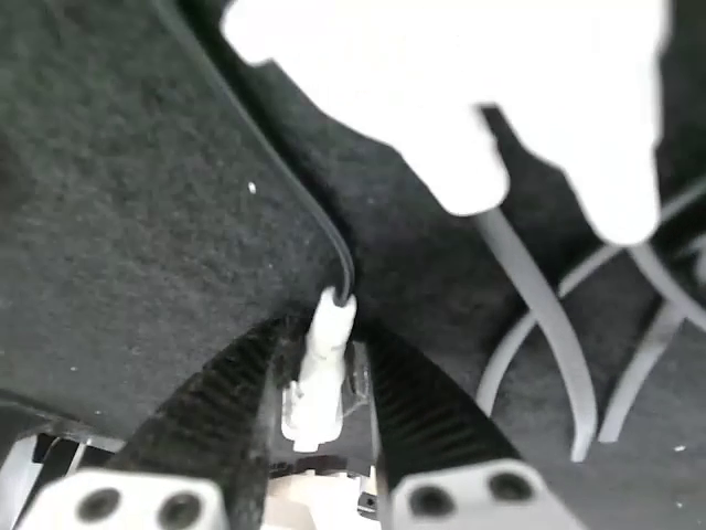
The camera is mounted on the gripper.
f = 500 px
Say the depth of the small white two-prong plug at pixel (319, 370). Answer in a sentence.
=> Seen from the camera, the small white two-prong plug at pixel (319, 370) lies at a depth of 4.5 in.
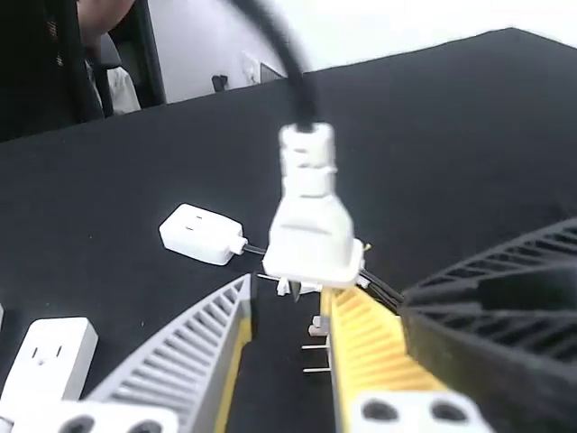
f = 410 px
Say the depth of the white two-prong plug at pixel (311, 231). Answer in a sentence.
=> Seen from the camera, the white two-prong plug at pixel (311, 231) lies at a depth of 3.8 in.
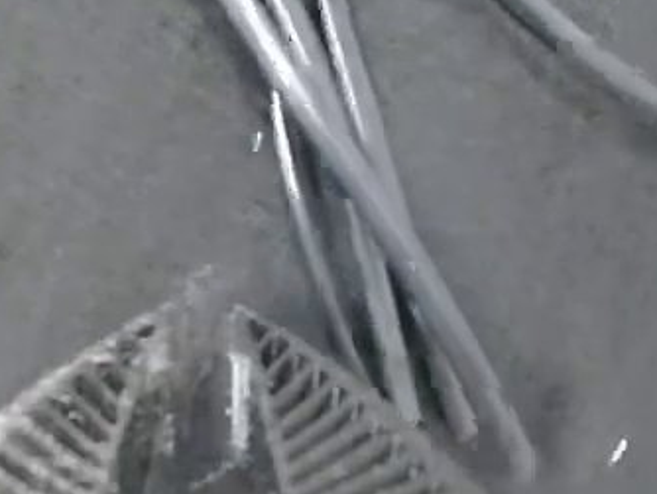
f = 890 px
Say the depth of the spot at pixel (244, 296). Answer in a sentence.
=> Seen from the camera, the spot at pixel (244, 296) lies at a depth of 5.3 in.
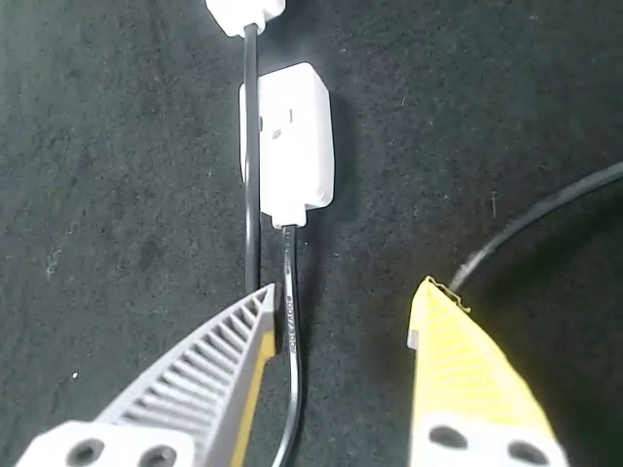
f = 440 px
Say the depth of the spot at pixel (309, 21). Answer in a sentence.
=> Seen from the camera, the spot at pixel (309, 21) lies at a depth of 7.1 in.
